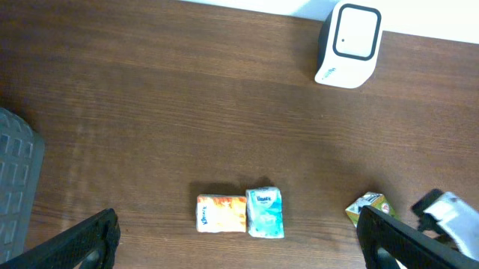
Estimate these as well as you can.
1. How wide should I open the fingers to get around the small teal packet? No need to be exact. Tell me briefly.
Around 51 mm, I'd say.
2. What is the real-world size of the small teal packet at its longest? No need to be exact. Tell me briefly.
Looks like 73 mm.
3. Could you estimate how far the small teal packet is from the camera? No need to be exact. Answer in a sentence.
The camera is 371 mm from the small teal packet.
